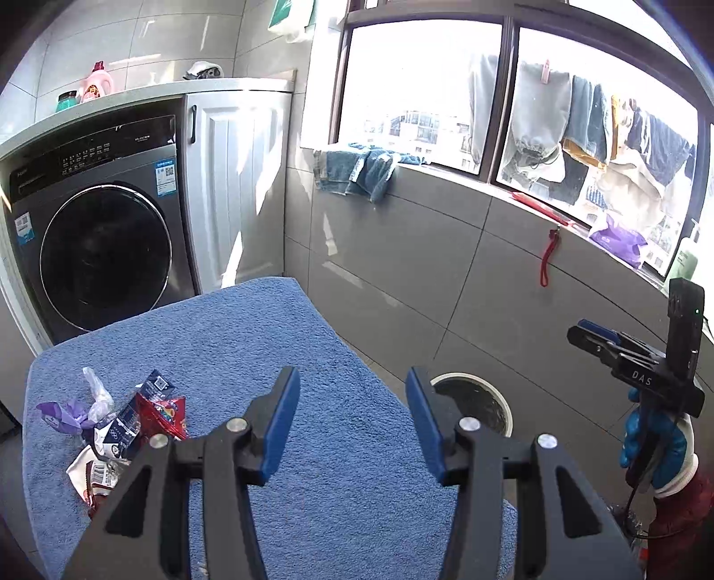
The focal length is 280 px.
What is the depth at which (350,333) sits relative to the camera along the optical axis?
1.07 metres

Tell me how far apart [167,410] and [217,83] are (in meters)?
0.90

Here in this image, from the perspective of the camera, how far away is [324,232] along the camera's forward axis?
0.96 metres

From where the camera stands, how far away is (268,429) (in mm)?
73

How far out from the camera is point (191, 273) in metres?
0.87

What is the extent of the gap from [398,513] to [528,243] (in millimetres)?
563

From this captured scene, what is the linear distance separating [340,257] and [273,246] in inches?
14.00

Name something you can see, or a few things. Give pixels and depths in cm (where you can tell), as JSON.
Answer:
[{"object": "bin", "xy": [502, 404], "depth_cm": 58.7}, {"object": "dark washing machine", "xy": [103, 254]}, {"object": "white cabinet", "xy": [241, 188], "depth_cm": 87.3}]

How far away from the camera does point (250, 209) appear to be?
0.95 meters

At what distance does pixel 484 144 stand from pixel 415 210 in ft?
0.93

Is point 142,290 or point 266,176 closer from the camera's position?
point 142,290

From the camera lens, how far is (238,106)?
68.2 cm

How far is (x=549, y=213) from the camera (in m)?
0.47

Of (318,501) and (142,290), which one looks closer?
(318,501)

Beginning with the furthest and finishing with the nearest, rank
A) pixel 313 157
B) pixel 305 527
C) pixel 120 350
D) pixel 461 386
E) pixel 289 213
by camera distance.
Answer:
pixel 289 213
pixel 313 157
pixel 461 386
pixel 120 350
pixel 305 527

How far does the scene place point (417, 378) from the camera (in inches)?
4.28

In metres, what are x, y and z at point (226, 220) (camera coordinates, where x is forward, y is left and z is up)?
(0.896, 0.463, 0.294)

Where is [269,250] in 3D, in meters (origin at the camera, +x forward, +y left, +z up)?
(1.121, 0.361, 0.214)
